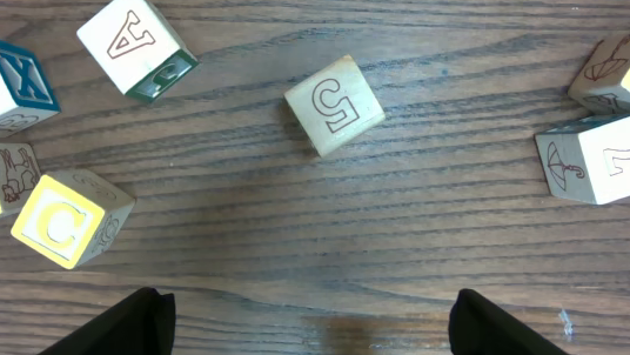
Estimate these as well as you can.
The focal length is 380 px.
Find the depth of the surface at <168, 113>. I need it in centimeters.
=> Approx. 17.5 cm.
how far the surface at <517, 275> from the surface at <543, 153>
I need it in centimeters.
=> Approx. 5.9 cm.
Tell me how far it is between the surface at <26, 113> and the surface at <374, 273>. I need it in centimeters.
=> Approx. 17.0 cm.
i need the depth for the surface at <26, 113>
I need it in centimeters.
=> Approx. 15.5 cm.
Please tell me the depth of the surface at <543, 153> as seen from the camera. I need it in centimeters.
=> Approx. 17.8 cm.
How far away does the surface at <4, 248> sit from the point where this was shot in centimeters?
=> Approx. 17.8 cm.
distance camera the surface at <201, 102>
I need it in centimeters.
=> Approx. 17.6 cm.
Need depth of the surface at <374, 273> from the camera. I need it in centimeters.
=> Approx. 18.5 cm.
